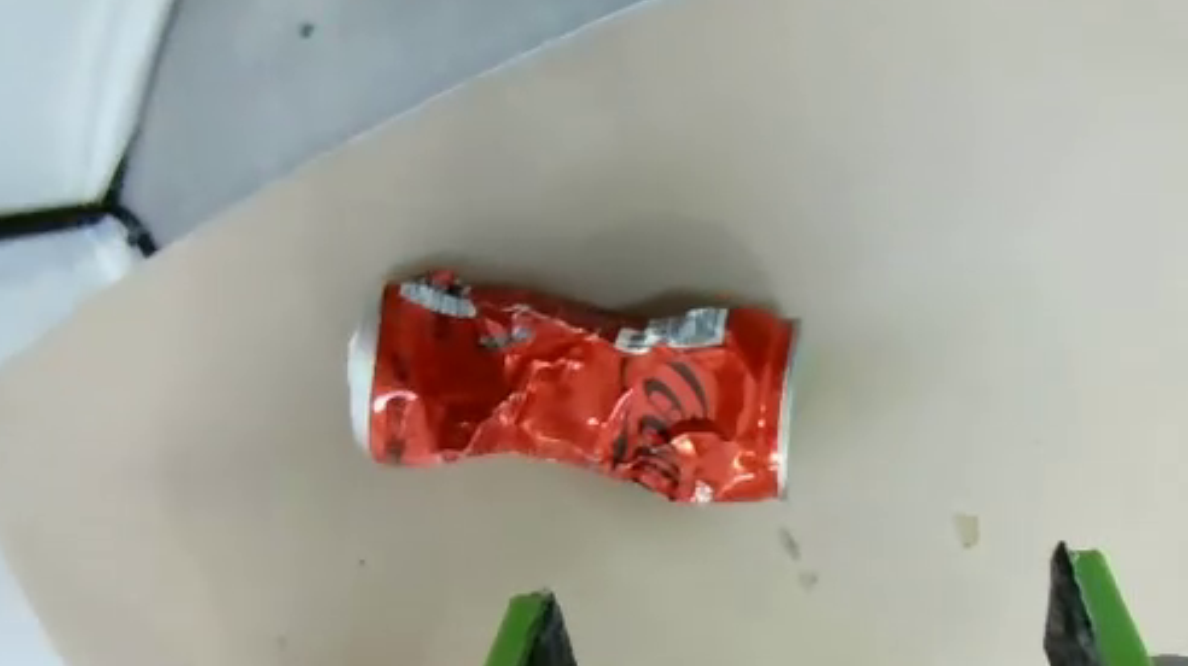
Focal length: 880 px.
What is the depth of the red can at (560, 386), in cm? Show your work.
Real span: about 11.7 cm
Endpoints: (347, 361), (789, 413)
Span in pixels = sqrt((789 - 347)^2 + (413 - 361)^2) = 445 px
Distance = focal length * real span / span in pixels = 880 * 11.7 / 445 = 23.1 cm
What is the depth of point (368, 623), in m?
0.295
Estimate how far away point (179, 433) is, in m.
0.286
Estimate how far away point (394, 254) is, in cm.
26.6
